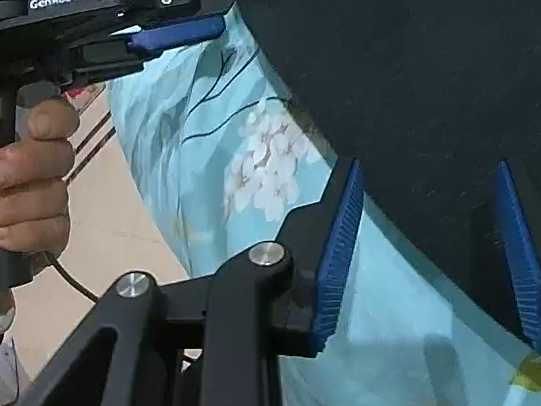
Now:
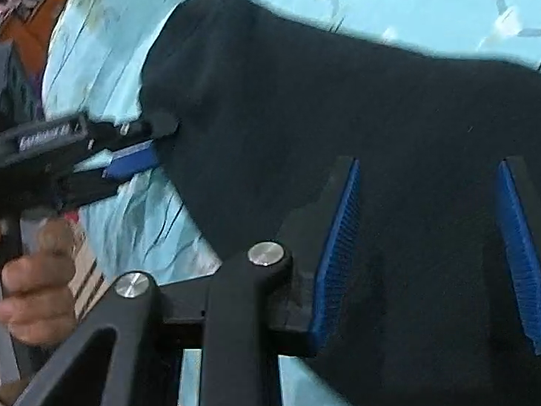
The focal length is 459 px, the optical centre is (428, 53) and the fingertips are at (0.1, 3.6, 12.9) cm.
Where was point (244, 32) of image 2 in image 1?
out of view
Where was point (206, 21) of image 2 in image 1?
out of view
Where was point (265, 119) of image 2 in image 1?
out of view
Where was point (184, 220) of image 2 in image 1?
[251, 77]
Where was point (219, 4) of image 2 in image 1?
out of view
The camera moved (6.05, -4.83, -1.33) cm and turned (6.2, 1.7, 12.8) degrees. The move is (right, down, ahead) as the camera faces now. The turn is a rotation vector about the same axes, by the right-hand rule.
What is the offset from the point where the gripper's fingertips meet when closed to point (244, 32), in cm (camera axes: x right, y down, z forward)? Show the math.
Match in image 1: out of view, so can't triangulate
Depth ~ 29.9 cm
Right of the camera ~ -12.7 cm
Down from the camera ~ -1.4 cm
From the fingertips = (right, down, depth) - fingertips = (-12.7, -1.4, 29.9) - (0.1, 3.6, 12.9) = (-12.8, -5.0, 17.0) cm
Between the fingers? no
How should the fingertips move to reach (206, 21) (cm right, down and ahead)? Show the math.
Match in image 1: out of view, so can't triangulate
Depth ~ 31.9 cm
Right of the camera ~ -16.8 cm
Down from the camera ~ -2.4 cm
From the fingertips = (right, down, depth) - fingertips = (-16.8, -2.4, 31.9) - (0.1, 3.6, 12.9) = (-16.9, -6.0, 19.0) cm
Between the fingers? no
